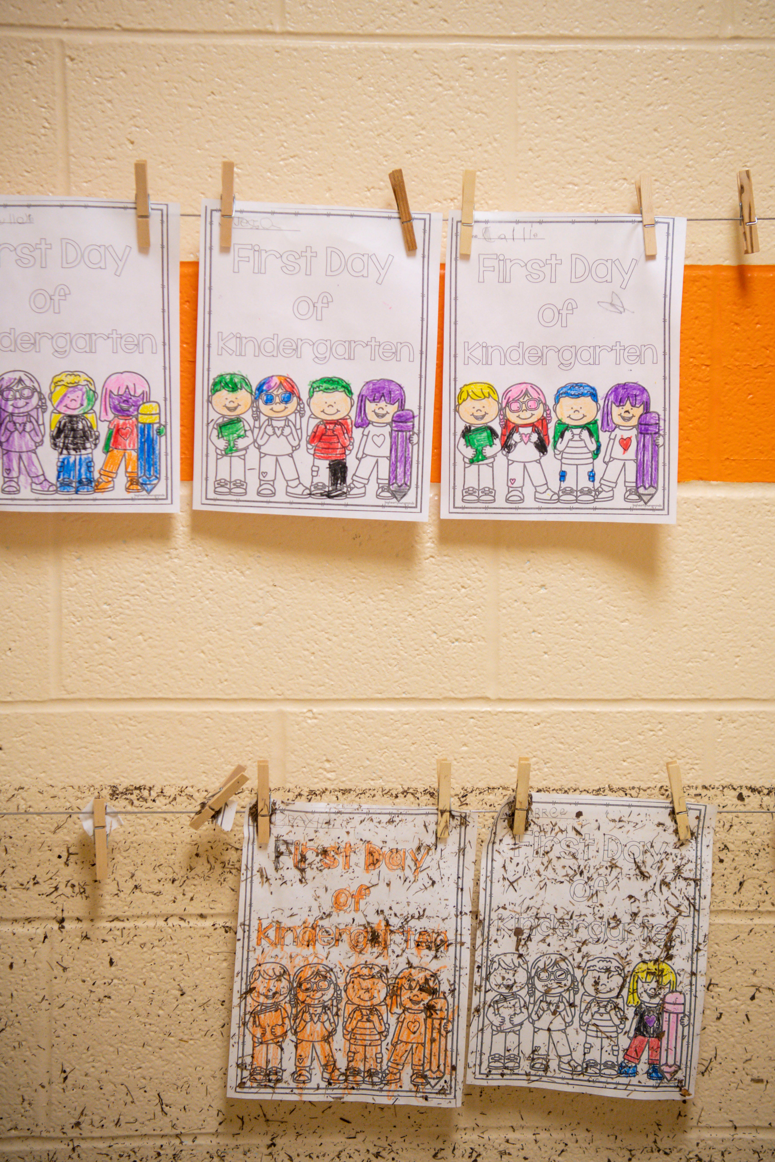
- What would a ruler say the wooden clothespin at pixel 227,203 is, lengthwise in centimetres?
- ~7.7 cm
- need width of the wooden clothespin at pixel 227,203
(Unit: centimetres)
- ~1.0 cm
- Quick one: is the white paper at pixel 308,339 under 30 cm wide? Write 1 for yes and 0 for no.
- 1
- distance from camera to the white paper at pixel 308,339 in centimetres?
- ~69.7 cm
